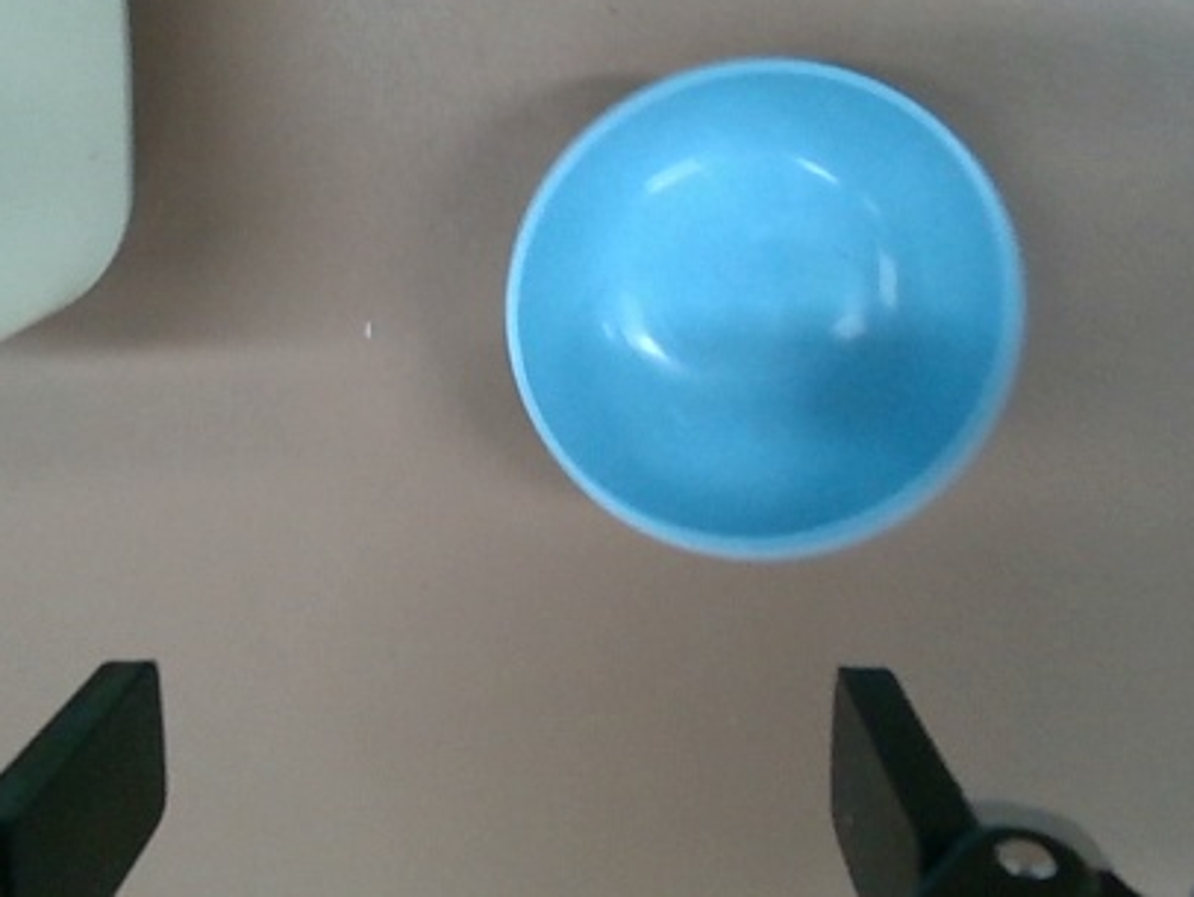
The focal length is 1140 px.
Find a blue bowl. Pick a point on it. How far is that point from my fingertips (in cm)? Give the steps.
Where the fingertips would meet: at (496, 734), depth ≈ 16.4 cm
Blue bowl: at (766, 283), depth ≈ 33.8 cm
Ahead = object depth - fingertip depth = 33.8 - 16.4 = 17.4 cm
Right of the fingertips ≈ 6.9 cm
Down from the fingertips ≈ -6.8 cm
Distance = √(ahead² + right² + down²) = √(17.4² + 6.9² + (-6.8)²) = 19.9 cm
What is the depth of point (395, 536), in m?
0.38
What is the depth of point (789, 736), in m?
0.39
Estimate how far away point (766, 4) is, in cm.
33.6
